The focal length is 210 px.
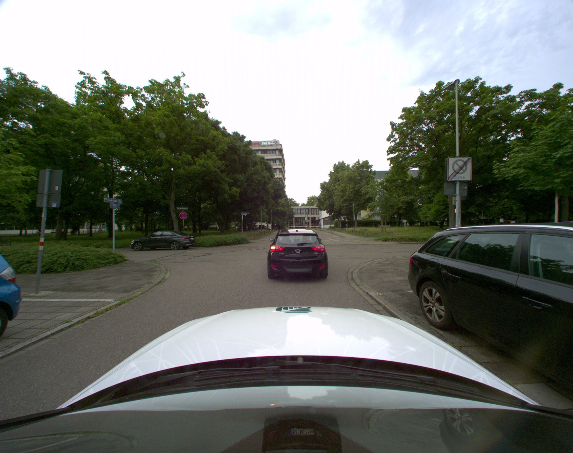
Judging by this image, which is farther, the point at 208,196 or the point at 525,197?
the point at 525,197

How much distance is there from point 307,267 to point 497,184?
28.6 m

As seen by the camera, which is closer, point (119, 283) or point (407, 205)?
point (119, 283)

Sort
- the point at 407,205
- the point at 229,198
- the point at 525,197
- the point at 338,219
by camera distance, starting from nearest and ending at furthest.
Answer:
the point at 229,198, the point at 525,197, the point at 407,205, the point at 338,219

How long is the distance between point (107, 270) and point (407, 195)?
38.9 metres

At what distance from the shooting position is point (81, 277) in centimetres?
706

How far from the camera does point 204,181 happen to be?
2582 cm

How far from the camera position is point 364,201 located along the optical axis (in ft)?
116

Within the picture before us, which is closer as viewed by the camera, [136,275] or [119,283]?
[119,283]

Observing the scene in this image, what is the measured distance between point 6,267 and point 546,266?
6848 millimetres

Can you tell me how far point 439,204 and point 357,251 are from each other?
70.7 ft

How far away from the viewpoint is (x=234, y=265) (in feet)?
28.3

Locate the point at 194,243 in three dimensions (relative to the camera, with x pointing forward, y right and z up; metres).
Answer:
(15.27, -6.86, -1.31)

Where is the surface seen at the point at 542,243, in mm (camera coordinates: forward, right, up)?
(2082, 2445, -178)

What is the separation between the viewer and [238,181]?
74.0 feet

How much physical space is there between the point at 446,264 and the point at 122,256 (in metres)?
12.5

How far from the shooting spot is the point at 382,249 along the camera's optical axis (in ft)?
43.7

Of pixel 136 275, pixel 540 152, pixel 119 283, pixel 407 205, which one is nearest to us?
pixel 119 283

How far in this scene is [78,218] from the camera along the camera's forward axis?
27816 mm

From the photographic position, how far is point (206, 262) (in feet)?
32.1

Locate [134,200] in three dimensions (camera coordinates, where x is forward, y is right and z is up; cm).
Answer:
(2106, -1534, 242)

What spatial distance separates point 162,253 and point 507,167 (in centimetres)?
1915

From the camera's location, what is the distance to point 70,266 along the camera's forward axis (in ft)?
26.2
